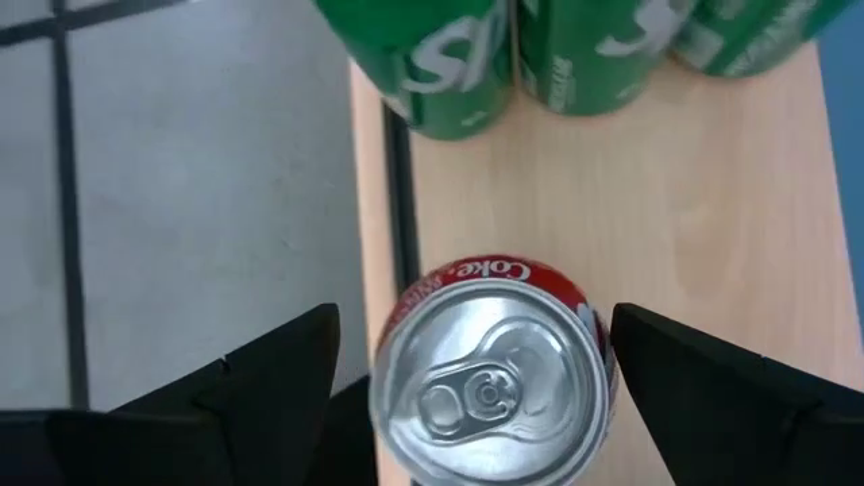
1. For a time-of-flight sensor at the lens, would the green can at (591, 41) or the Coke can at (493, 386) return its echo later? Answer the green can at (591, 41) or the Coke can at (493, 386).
the green can
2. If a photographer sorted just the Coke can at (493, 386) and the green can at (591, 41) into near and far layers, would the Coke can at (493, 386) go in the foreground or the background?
the foreground
